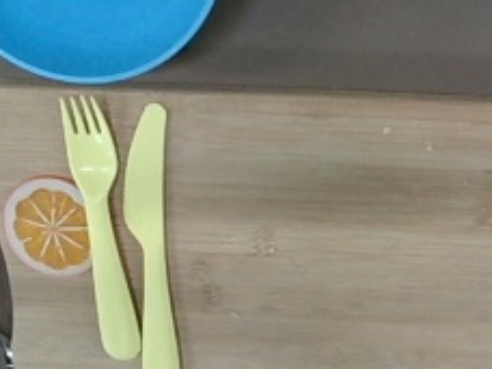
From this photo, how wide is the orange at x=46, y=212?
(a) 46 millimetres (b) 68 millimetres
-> (a)
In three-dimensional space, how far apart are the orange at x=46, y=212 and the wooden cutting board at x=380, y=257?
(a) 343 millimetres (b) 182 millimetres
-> (b)
